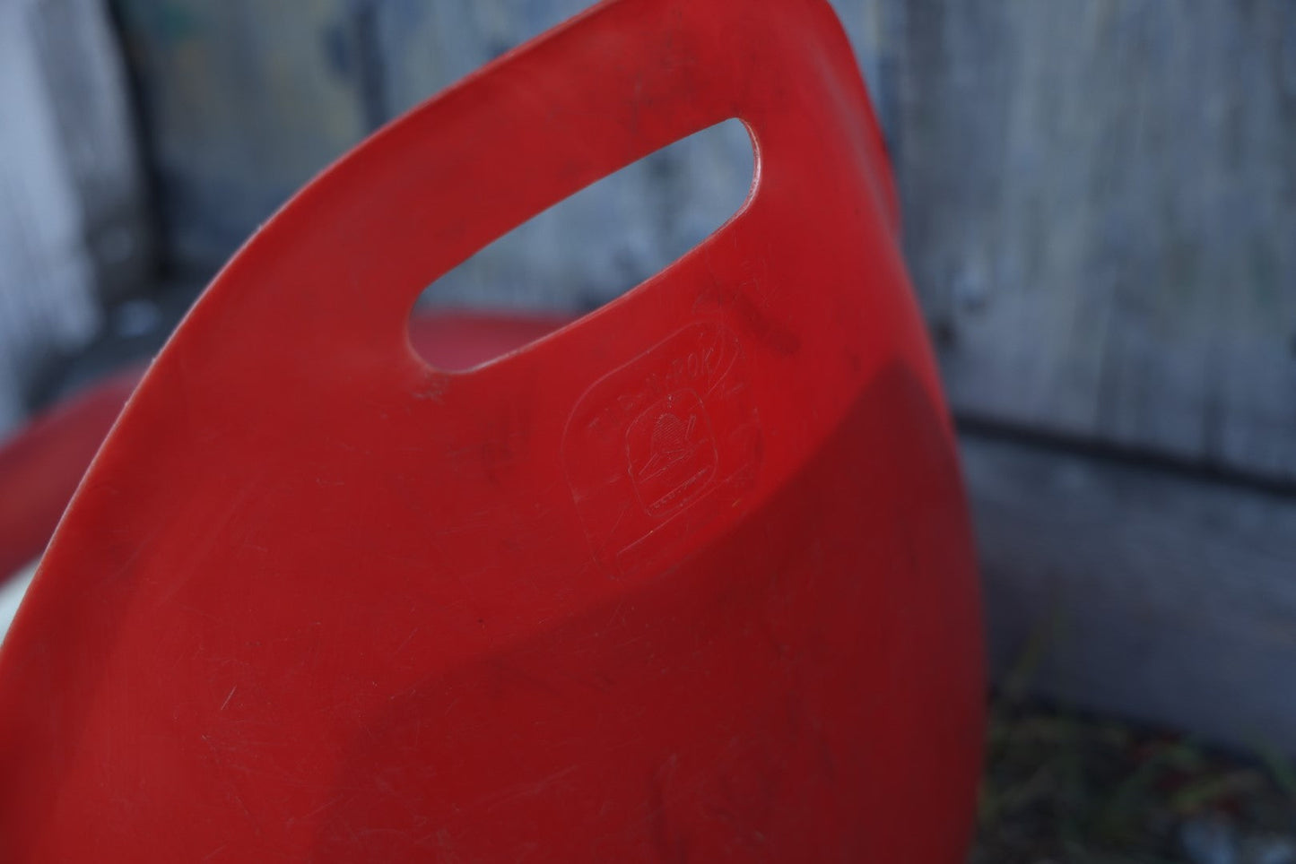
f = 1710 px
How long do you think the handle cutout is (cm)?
10.0
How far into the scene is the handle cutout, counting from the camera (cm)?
44.5
